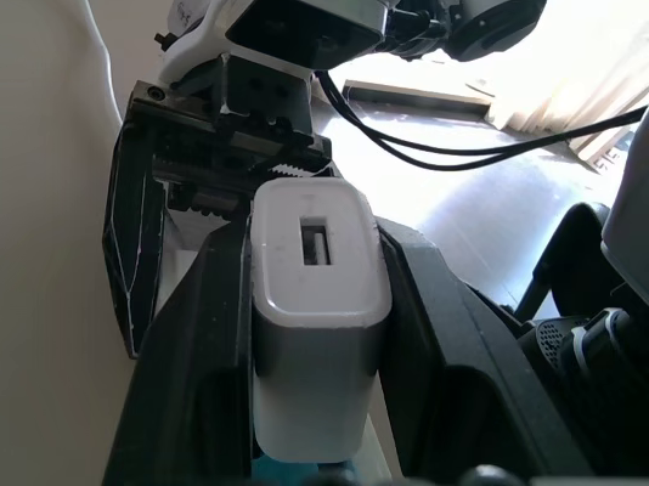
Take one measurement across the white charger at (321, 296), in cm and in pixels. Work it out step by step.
Actual size ≈ 5.6 cm
Edge pixels: (319, 178), (324, 462)
Apparent size = √((324 − 319)² + (462 − 178)²) = 284 px
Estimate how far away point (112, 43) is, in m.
0.345
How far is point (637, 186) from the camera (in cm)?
25.7
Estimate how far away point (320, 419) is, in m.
0.086
